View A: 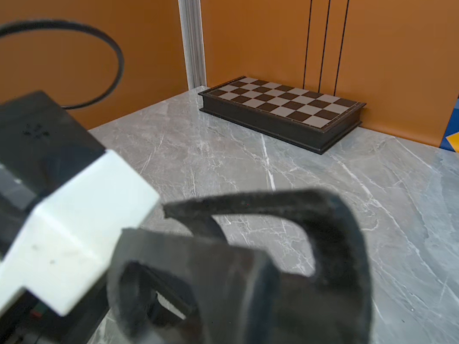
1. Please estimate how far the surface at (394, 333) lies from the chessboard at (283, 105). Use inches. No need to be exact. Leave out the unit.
17
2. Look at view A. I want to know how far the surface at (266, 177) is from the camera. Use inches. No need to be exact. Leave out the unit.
18
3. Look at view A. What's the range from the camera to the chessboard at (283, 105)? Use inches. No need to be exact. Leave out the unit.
23
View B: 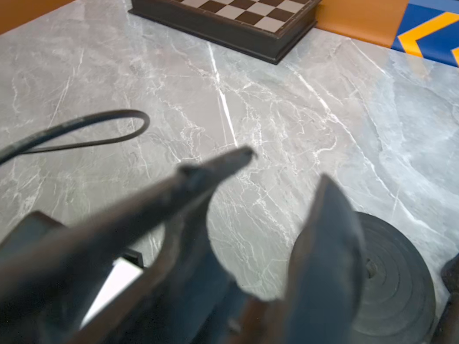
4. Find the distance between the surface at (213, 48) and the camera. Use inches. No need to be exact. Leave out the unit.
18
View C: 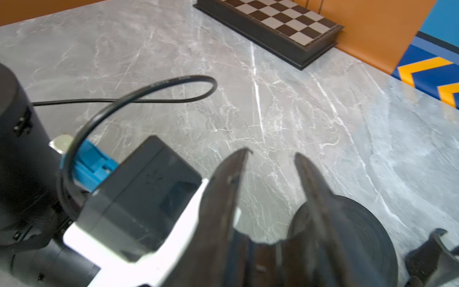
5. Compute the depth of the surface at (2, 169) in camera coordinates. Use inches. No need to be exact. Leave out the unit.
5
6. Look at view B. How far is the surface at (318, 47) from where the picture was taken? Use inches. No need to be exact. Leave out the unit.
18
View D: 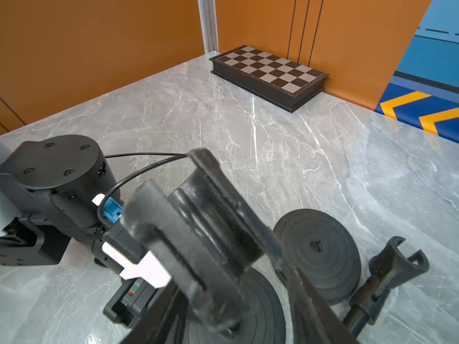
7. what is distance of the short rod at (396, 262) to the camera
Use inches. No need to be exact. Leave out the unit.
8
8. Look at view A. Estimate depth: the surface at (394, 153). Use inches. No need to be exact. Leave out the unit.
20
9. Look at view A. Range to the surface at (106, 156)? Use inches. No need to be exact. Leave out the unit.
3
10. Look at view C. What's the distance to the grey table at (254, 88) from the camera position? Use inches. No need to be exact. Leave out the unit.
16
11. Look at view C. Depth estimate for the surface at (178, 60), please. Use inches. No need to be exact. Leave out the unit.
17
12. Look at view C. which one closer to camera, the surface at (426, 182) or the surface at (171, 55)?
surface at (426, 182)
